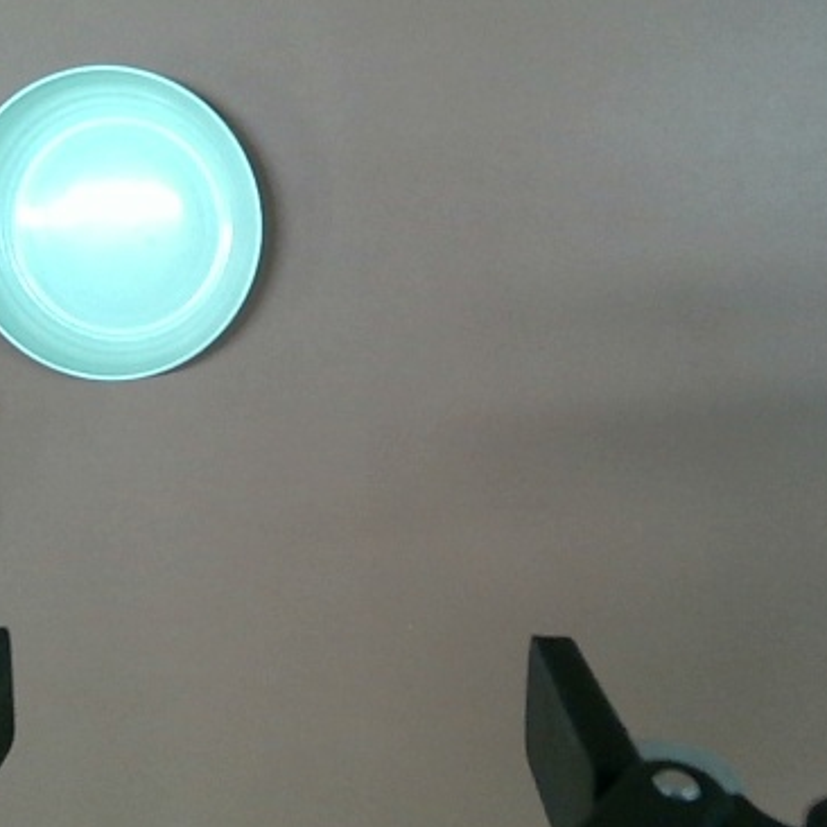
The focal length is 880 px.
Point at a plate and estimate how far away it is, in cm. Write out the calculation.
Position in the image: (109, 209)
Opposite edges: (108, 66), (108, 378)
Size in pixels = 378 - 66 = 312 px
Real size ~ 19.8 cm
Distance = focal length * real size / size in pixels = 880 * 19.8 / 312 = 55.8 cm
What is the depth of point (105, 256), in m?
0.576
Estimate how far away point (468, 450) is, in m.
0.591
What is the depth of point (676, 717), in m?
0.611
